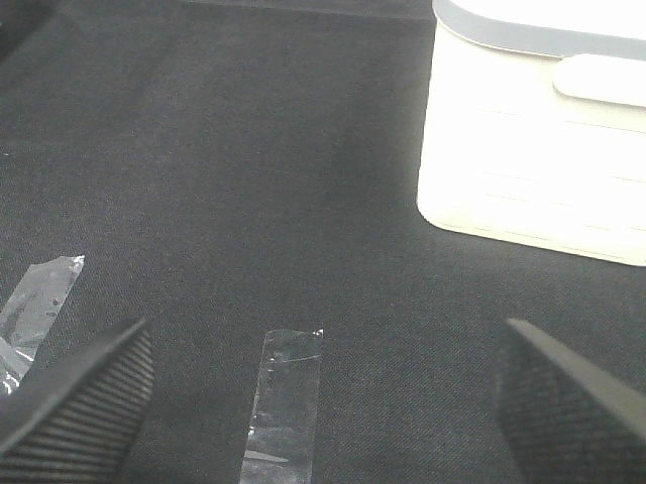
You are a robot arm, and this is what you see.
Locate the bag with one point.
Not in frame.
Is the gap between the camera and the spot at pixel (556, 156) smaller than 23 in? (yes/no)
Yes.
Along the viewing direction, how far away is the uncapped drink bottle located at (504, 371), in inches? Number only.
Not in this picture.
What depth would a depth sensor at the camera report for the spot at pixel (604, 364), in inches? Number only.
14.6
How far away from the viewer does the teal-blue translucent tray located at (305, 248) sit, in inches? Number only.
No teal-blue translucent tray in view.
